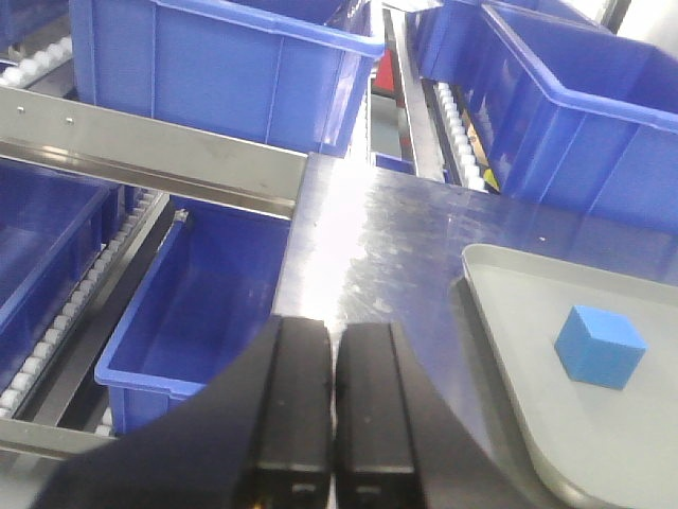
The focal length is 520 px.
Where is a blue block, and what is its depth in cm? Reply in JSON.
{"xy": [601, 344], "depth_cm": 31.0}
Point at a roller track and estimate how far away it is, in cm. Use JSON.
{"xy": [53, 330], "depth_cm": 96.3}
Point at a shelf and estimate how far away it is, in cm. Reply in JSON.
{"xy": [149, 154], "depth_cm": 61.2}
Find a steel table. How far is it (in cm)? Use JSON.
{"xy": [371, 234], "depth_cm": 44.7}
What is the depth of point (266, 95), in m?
0.568
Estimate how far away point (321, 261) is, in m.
0.392
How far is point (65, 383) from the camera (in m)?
0.886
